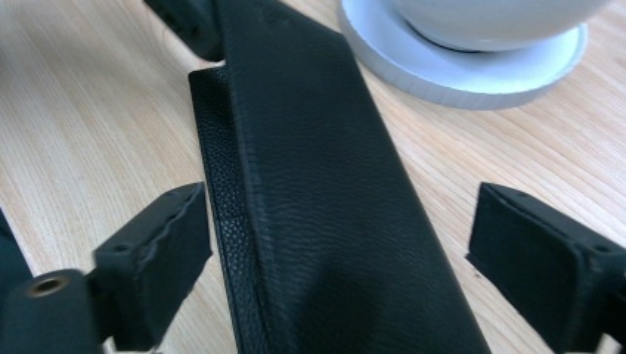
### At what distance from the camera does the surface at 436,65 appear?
0.191 m

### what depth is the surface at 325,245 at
0.109 m

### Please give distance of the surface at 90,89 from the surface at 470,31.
0.213 m

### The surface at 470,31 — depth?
0.161 m

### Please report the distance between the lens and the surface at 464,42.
0.173 m

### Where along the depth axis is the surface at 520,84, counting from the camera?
0.187 m

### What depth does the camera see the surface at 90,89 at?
0.187 m

